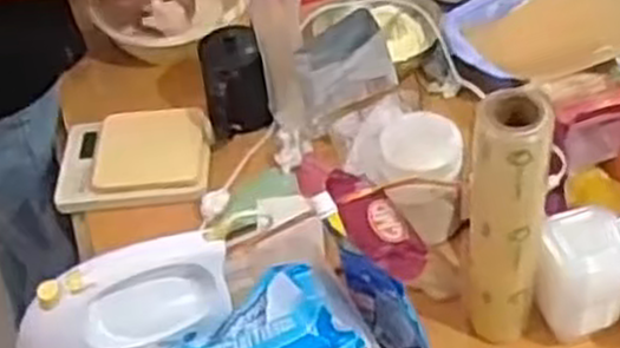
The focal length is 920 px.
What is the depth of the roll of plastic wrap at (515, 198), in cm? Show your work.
Edges: (518, 87), (490, 342)
Real size ≈ 23.7 cm
Size in the image = √((518 - 490)² + (342 - 87)²) = 257 px
Distance from the camera = focal length × real size / size in the image = 920 × 23.7 / 257 = 84.8 cm
